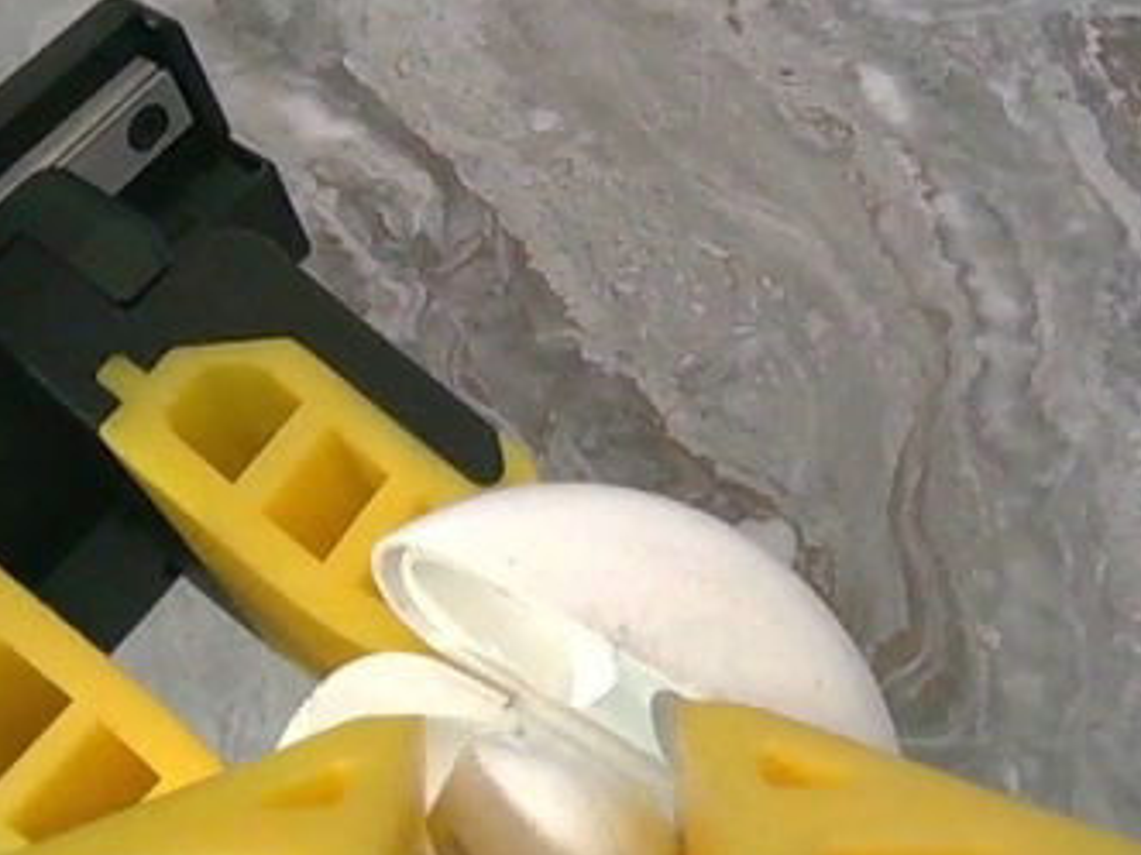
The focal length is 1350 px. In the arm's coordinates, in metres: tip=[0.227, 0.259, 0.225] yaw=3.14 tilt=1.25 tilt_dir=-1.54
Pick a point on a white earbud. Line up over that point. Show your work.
White earbud: at (555, 818)
Spot straight below the gripper: (557, 775)
Offset right in the picture ~ 0.000 m
Offset up in the picture ~ -0.004 m
Picture right, in the arm's axes = (cos(yaw), sin(yaw)) = (cos(3.14), sin(3.14)) = (-1.000, 0.002)
Picture up, in the arm's axes = (-sin(yaw), cos(yaw)) = (-0.002, -1.000)
Move = offset right * picture right + offset up * picture up = 0.000 * (-1.000, 0.002) + (-0.004) * (-0.002, -1.000) = (0.000, 0.004) m
New position = tip + move = (0.227, 0.259) + (0.000, 0.004) = (0.227, 0.263) m
Distance to move = sqrt(0.000**2 + 0.004**2) = 0.004 m
Lined up before the move (within 0.02 m)? 0.004 < 0.02, so yes
